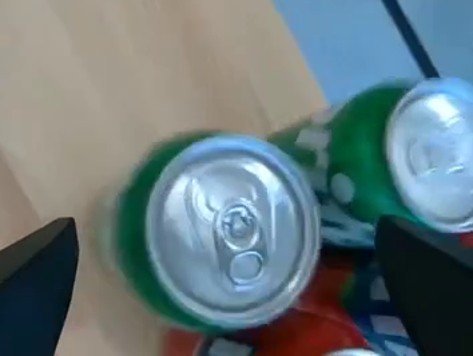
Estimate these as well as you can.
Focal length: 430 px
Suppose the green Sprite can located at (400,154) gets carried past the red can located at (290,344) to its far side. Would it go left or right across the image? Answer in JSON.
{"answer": "left"}

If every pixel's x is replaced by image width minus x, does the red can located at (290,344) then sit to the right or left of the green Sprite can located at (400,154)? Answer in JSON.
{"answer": "right"}

